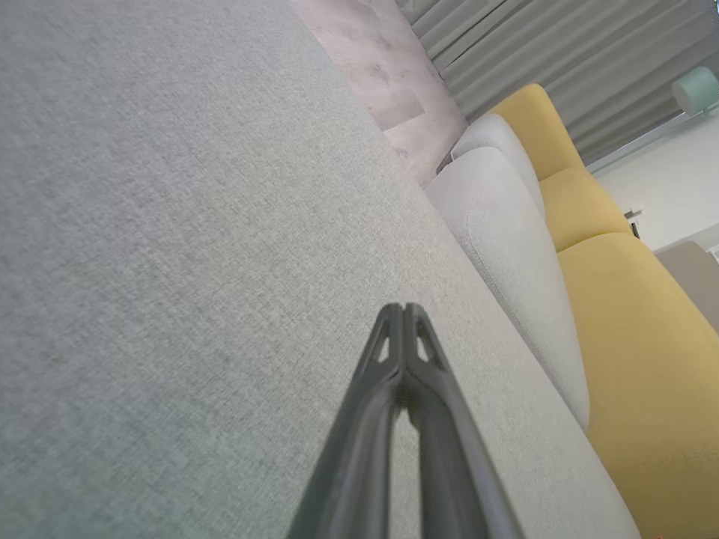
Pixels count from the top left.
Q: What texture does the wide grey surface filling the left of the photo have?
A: It has a finely woven, speckled fabric texture.
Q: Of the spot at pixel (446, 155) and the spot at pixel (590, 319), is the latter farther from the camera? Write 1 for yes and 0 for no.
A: 0
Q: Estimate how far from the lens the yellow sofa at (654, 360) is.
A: Roughly 0.807 meters.
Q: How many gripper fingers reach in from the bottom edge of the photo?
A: Two gripper fingers reach in from the bottom edge.
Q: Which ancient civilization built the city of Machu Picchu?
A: The Inca civilization built Machu Picchu.
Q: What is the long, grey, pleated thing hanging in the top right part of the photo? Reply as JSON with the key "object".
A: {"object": "curtain"}
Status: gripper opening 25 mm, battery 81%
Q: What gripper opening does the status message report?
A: 25 mm
